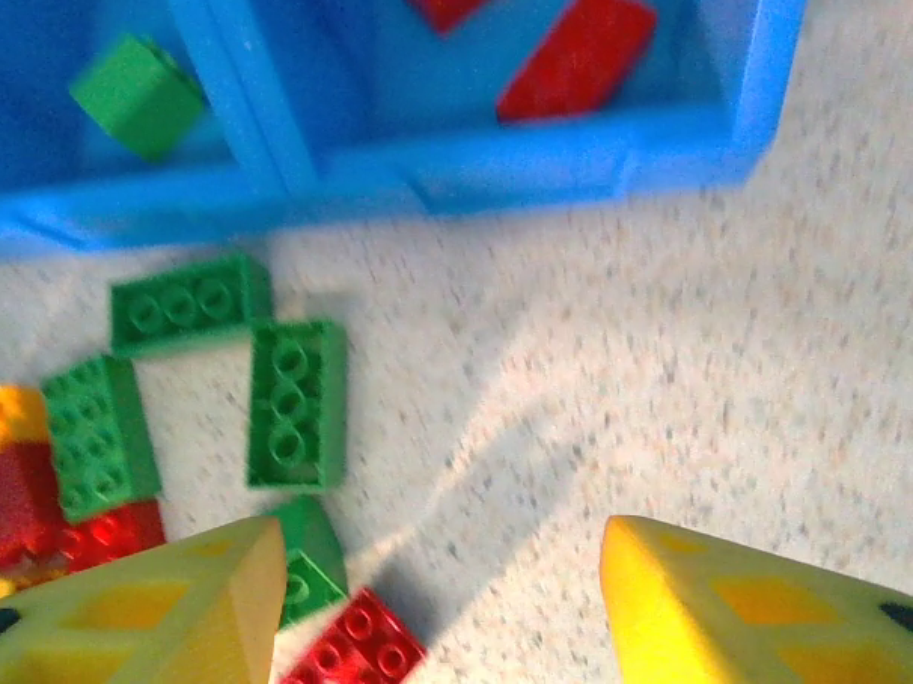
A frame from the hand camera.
Please state the horizontal and vertical adjustment that aligns the gripper's axis with the red lego seen at [597, 42]. right 60 mm, up 71 mm
The green brick seen at [104, 458], left of the hand or right of it? left
How far forward is the red lego seen at [597, 42], measured from the fingertips along where the gripper points? 181 mm
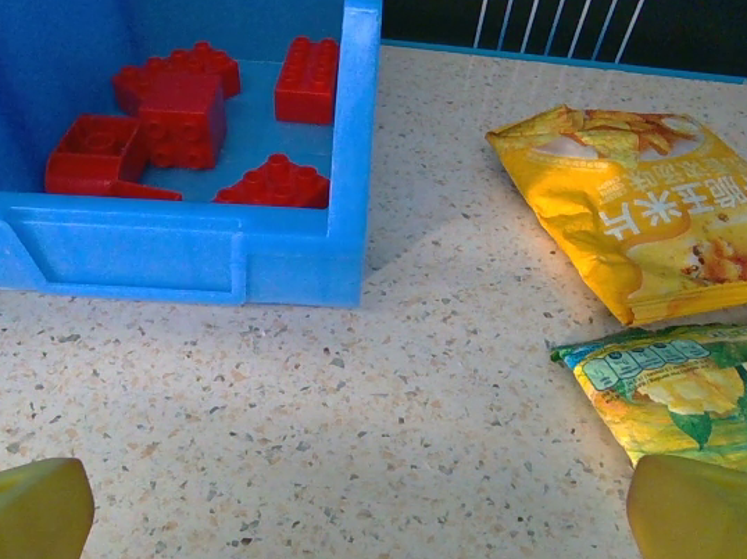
The yellow snack packet seen at [671, 226], left of the hand or right of it? right
How far forward is the yellow snack packet seen at [671, 226], measured from the fingertips along where the gripper points? 155 mm
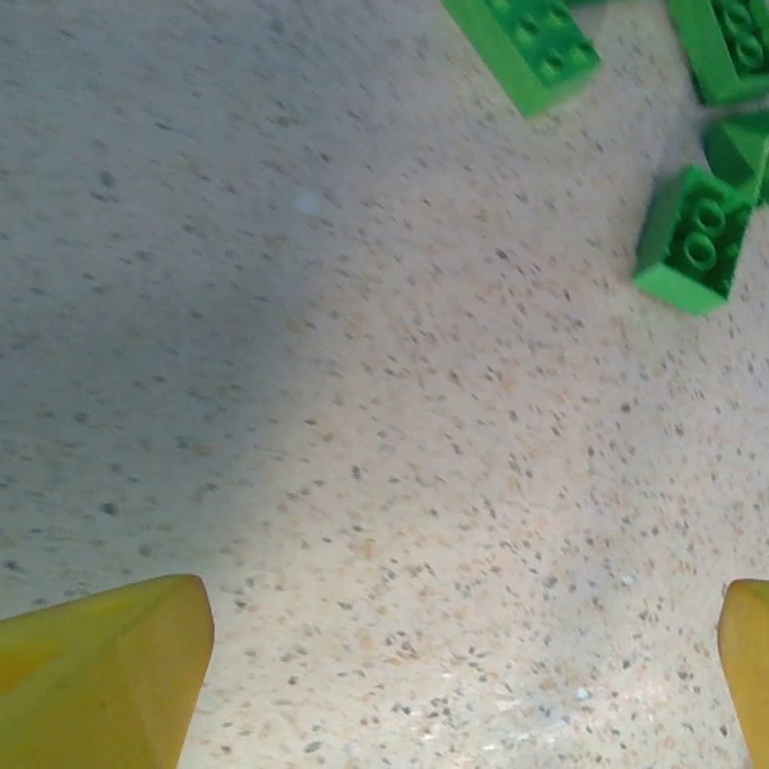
The green brick seen at [731, 40], left of the hand or right of it? right
How far forward is the green brick seen at [731, 40], measured from the fingertips along where the gripper points? 238 mm
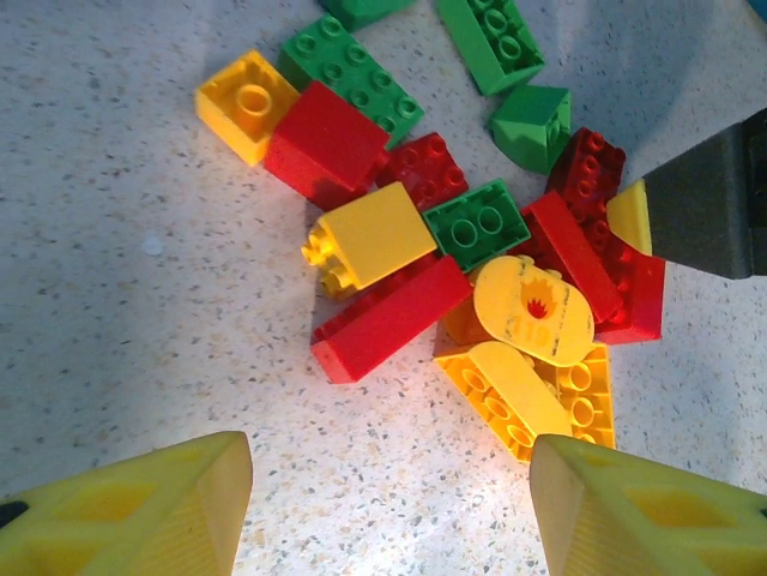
The yellow lego seen at [246, 99], left of the hand or right of it? left
How far forward is the yellow lego seen at [246, 99], measured from the fingertips along where the gripper points? 133 mm
